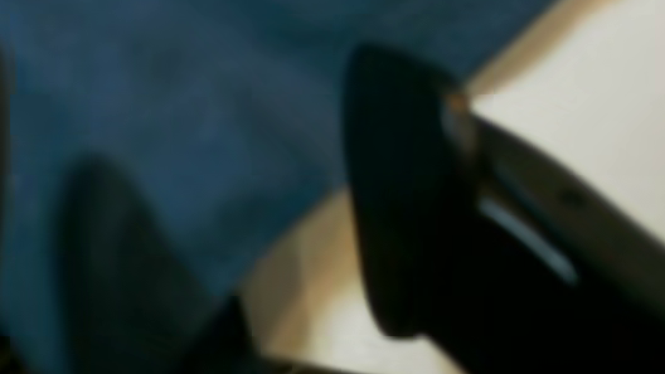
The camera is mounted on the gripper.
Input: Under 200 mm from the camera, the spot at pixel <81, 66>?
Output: yes
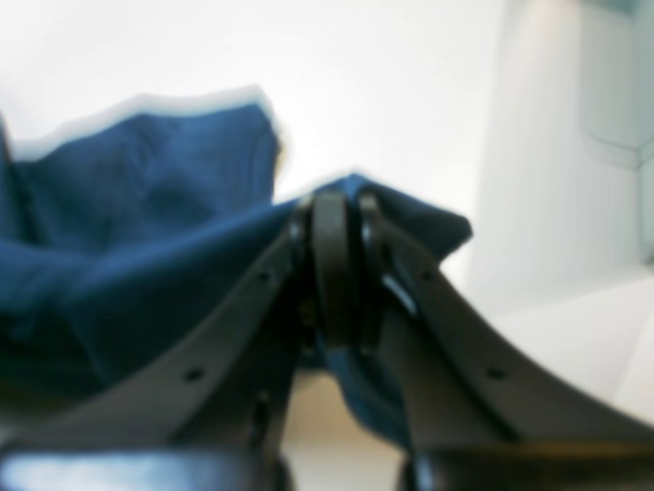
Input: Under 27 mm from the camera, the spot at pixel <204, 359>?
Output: no
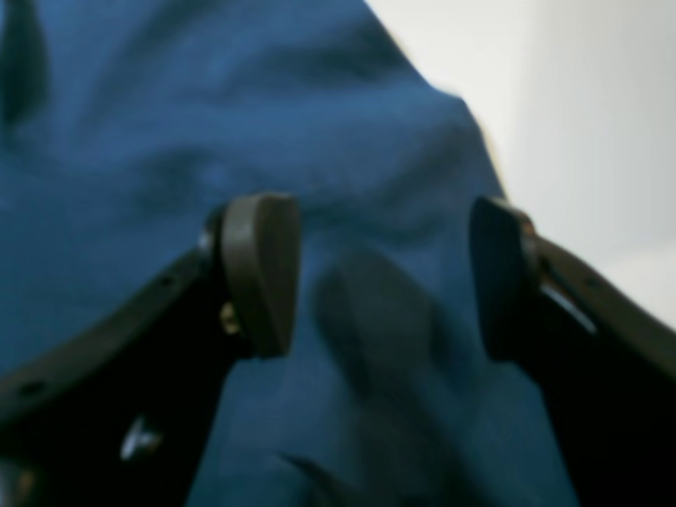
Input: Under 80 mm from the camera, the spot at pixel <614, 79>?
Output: no
